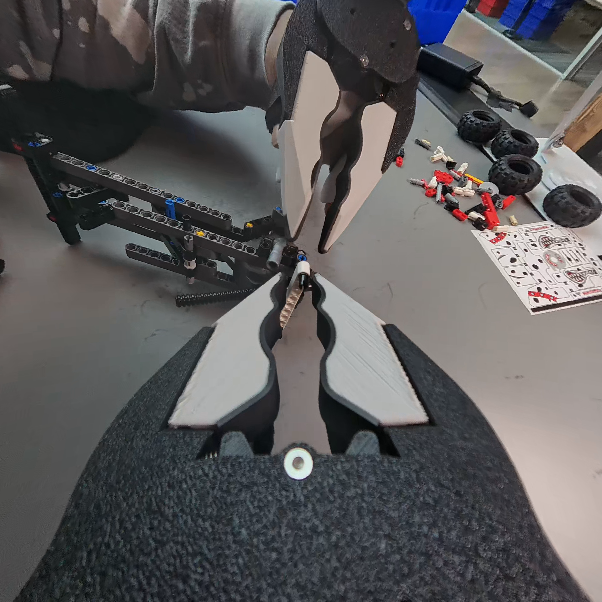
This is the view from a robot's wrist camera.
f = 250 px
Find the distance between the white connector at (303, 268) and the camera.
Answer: 13.6 cm from the camera.
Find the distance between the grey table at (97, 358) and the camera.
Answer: 17.0 cm from the camera.
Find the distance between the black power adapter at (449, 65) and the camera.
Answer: 45.1 cm from the camera.
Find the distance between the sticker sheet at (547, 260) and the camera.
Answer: 27.6 cm from the camera.
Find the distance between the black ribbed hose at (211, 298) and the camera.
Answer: 16.8 cm from the camera.
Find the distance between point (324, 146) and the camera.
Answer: 19.0 cm from the camera.
